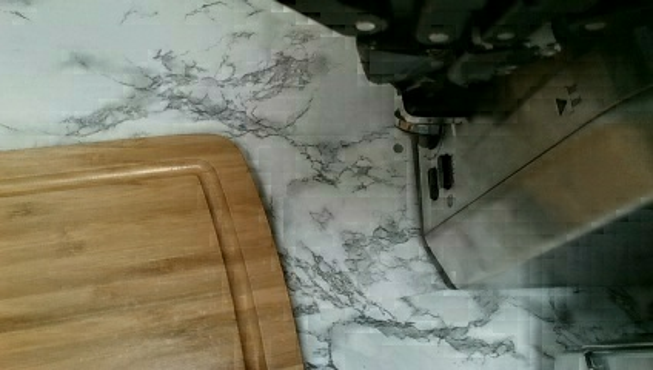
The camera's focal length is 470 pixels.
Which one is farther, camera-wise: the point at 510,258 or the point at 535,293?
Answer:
The point at 535,293
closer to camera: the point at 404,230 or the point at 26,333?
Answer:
The point at 26,333
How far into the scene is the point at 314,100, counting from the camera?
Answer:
Approx. 29.0cm
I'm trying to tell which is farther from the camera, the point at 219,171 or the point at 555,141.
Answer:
The point at 219,171
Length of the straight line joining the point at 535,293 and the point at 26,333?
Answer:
Approx. 25.4cm
